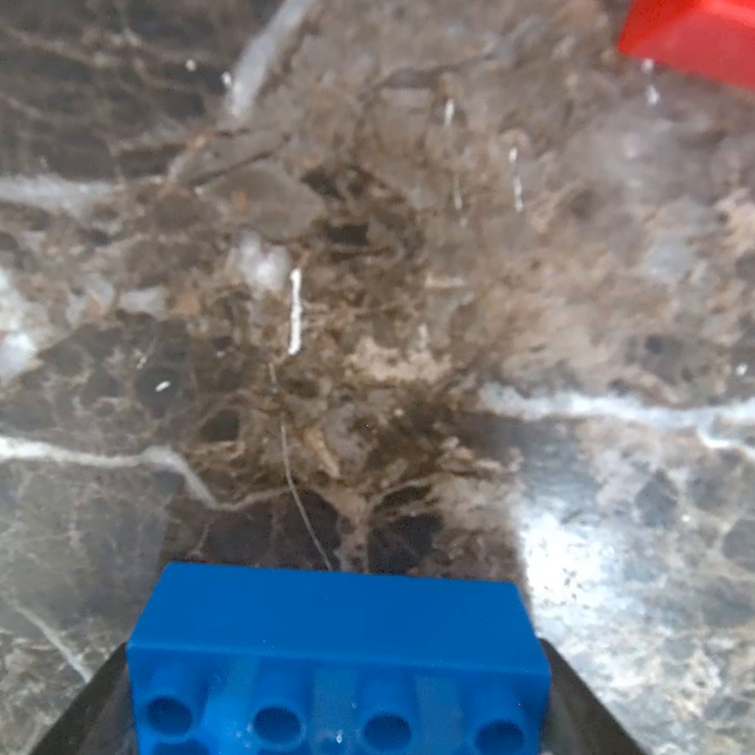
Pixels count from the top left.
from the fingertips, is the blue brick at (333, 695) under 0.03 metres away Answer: Yep
